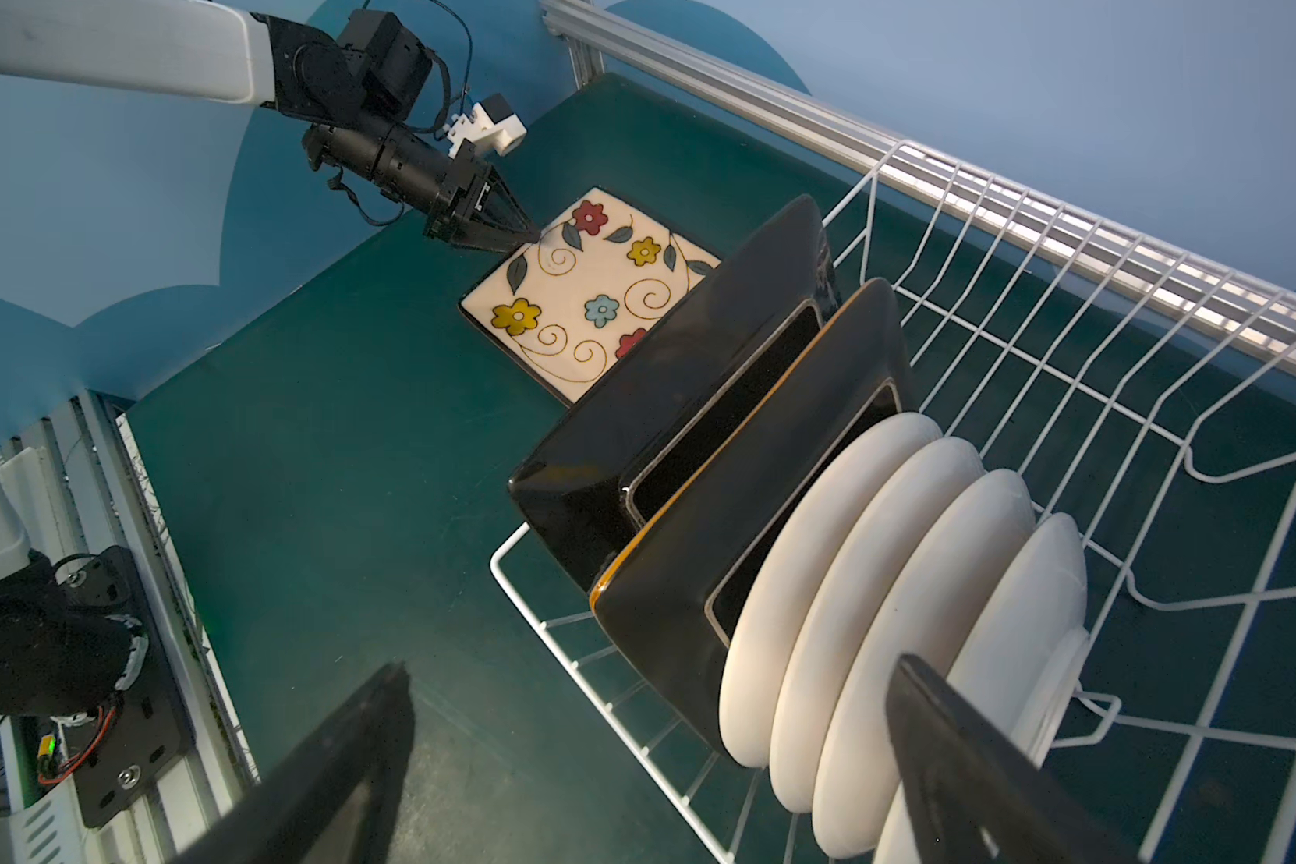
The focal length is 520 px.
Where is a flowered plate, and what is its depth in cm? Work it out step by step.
Location: (568, 303)
Opposite edges: (513, 356), (653, 220)
Size in the image = √((653 - 513)² + (356 - 220)²) = 195 px
True size ≈ 20.8 cm
Distance from the camera = focal length × true size / size in the image = 520 × 20.8 / 195 = 55.5 cm
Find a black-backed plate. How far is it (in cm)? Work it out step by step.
Location: (667, 599)
Opposite edges: (649, 682), (877, 280)
Size in the image = √((877 - 649)² + (682 - 280)²) = 462 px
True size ≈ 20.1 cm
Distance from the camera = focal length × true size / size in the image = 520 × 20.1 / 462 = 22.6 cm
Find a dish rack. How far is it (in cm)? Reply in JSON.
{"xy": [1151, 427], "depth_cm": 39.5}
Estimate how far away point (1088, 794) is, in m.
0.31
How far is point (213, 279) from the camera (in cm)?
61.0
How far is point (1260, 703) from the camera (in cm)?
31.7
